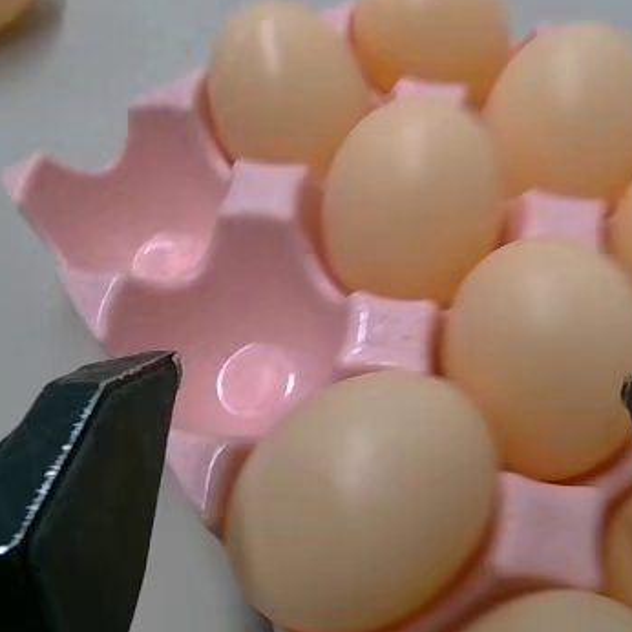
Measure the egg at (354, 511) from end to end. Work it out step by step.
Physical span ≈ 4.6 cm
Endpoints: (257, 610), (466, 400)
Span in pixels = √((466 - 257)² + (610 - 400)²) = 296 px
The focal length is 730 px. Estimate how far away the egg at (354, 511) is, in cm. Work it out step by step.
Distance = focal length · physical span / span in pixels = 730 · 4.6 / 296 = 11.3 cm
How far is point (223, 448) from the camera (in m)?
0.12
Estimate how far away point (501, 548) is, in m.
0.11
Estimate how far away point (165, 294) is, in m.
0.15
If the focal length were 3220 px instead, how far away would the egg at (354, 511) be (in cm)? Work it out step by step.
Distance = focal length · physical span / span in pixels = 3220 · 4.6 / 296 = 50.0 cm
